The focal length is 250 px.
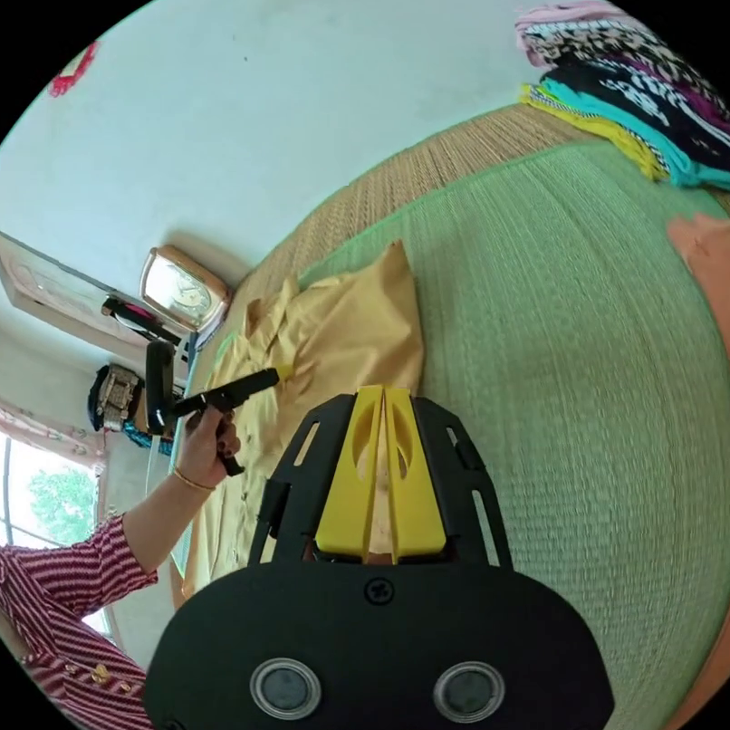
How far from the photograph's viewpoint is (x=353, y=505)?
0.065m

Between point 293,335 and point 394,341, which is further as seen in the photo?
point 293,335

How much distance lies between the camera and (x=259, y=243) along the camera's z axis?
83.3 cm

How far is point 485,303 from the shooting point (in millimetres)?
241

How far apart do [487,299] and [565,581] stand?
0.263m

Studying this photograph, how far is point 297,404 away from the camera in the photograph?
0.373m

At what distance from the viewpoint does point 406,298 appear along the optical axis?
28.2 cm

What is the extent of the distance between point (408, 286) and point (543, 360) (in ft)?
0.551

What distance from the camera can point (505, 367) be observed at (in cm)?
20.5

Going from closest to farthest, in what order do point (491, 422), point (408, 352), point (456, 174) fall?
point (491, 422)
point (408, 352)
point (456, 174)

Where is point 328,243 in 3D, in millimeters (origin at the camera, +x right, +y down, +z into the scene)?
(-86, -279, 551)

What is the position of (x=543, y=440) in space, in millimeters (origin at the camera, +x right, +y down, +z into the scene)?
(139, 56, 162)

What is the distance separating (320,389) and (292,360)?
10.1 cm

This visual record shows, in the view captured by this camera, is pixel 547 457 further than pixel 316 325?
No

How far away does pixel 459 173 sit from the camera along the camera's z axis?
14.04 inches

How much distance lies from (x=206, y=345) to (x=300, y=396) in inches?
38.19

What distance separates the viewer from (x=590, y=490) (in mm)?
124

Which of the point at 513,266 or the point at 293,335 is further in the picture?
the point at 293,335

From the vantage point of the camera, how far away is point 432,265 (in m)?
0.310

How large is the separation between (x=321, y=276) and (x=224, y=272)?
0.690 meters

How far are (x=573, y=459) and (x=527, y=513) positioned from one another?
0.180 feet

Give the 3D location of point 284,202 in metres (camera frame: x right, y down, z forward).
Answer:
(-0.252, -0.508, 0.693)

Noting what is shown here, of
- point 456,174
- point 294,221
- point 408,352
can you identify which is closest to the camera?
point 408,352
